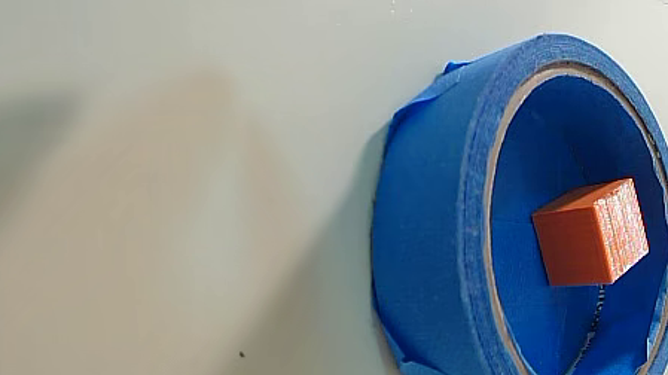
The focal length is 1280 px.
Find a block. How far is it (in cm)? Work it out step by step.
Pixel: (591, 232)
Opposite edges: (541, 249), (642, 225)
Size in pixels = √((642 − 541)² + (249 − 225)²) = 104 px
Actual size ≈ 1.5 cm
Depth = focal length × actual size ÷ size in pixels = 1280 × 1.5 ÷ 104 = 18.5 cm
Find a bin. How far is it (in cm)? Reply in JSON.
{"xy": [435, 210], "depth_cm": 16.1}
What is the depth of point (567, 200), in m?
0.185
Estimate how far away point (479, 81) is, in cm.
16.7
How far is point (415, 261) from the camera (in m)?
0.163
